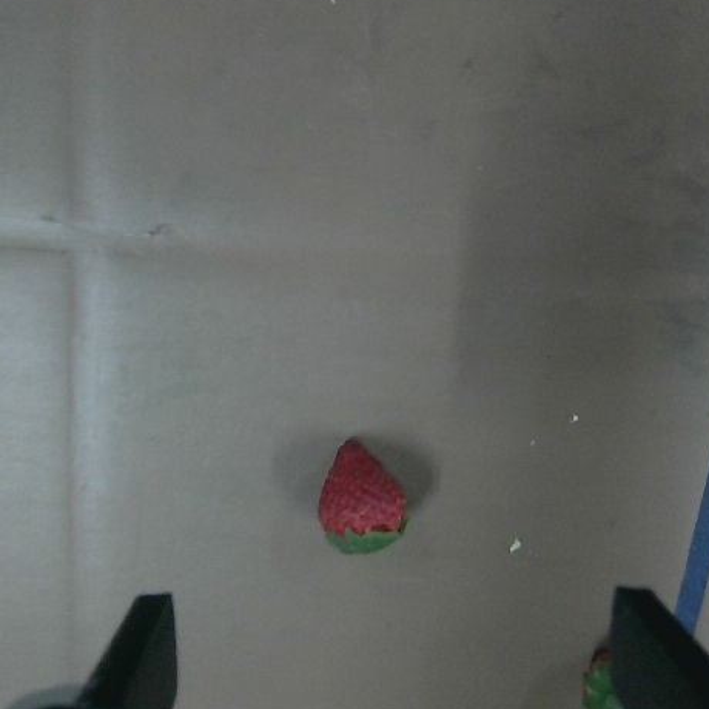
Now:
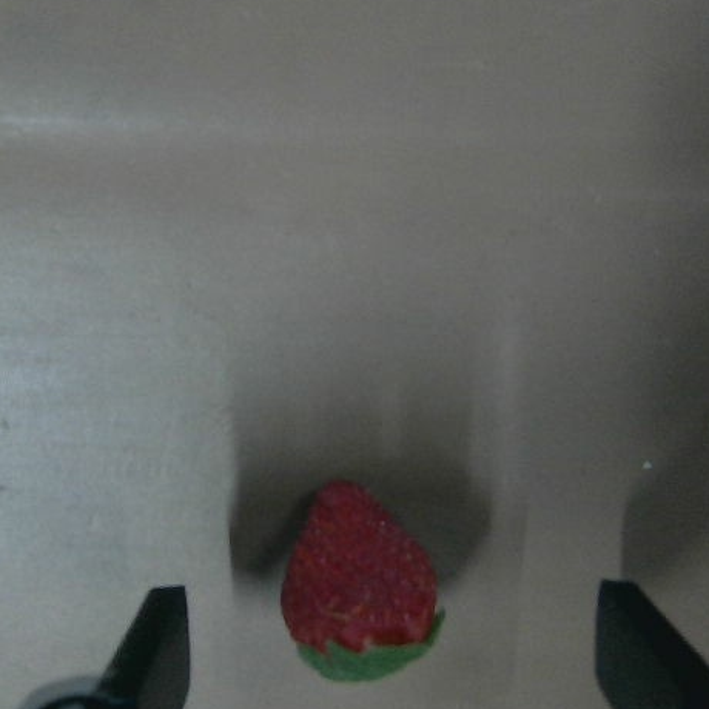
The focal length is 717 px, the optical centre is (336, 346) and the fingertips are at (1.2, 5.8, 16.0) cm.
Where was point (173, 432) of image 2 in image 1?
[257, 411]
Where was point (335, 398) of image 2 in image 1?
[351, 395]
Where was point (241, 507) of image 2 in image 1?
[293, 456]
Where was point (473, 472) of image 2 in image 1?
[430, 442]
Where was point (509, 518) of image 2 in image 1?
[449, 470]
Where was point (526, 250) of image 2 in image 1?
[466, 317]
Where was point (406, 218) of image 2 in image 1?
[399, 295]
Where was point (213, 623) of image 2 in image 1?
[271, 523]
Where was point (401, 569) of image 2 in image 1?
[386, 492]
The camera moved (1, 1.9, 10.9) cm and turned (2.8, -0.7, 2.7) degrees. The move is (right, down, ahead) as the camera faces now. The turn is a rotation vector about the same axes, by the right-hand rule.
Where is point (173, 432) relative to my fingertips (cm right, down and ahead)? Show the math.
Match in image 1: (257, 411)
Lens distortion: small
Without the rotation = (257, 411) rotated by (-2.8, 0.7, -2.7) degrees = (269, 450)
Shift in x = 269 − 173 = 96 px
Pixels from centre = 269 − 336 = -67 px
Depth = (focal length × move right − pixels from centre × move ahead) / shift = (717 × 1 − (-67) × 10.9) / 96 = (717 − (-730.3)) / 96 = 1447.3 / 96 = 15.1 cm
Right of the camera = (x − centre x) × depth / focal length = (173 − 336) × 15.1 / 717 = -3.4 cm
Down from the camera = (y − centre y) × depth / focal length = (432 − 346) × 15.1 / 717 = 1.8 cm
Offset = (right, down, depth) − fingertips = (-3.4, 1.8, 15.1) − (1.2, 5.8, 16.0) = (-4.6, -4.0, -0.9) cm
If I closed now, would that point be between the fingertips? no
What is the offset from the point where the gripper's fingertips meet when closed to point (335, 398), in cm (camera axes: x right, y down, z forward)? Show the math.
Match in image 1: (351, 395)
Lens distortion: small
Without the rotation = (351, 395) rotated by (-2.8, 0.7, -2.7) degrees = (363, 429)
Shift in y = 429 − 398 = 31 px
Pixels from centre = 429 − 346 = 83 px
Depth = (focal length × move down − pixels from centre × move ahead) / shift = (717 × 1.9 − 83 × 10.9) / 31 = (1362.3 − 904.7) / 31 = 457.6 / 31 = 14.8 cm
Right of the camera = (x − centre x) × depth / focal length = (335 − 336) × 14.8 / 717 = 0.0 cm
Down from the camera = (y − centre y) × depth / focal length = (398 − 346) × 14.8 / 717 = 1.1 cm
Offset = (right, down, depth) − fingertips = (0.0, 1.1, 14.8) − (1.2, 5.8, 16.0) = (-1.2, -4.7, -1.2) cm
If I closed now, would that point be between the fingertips? no
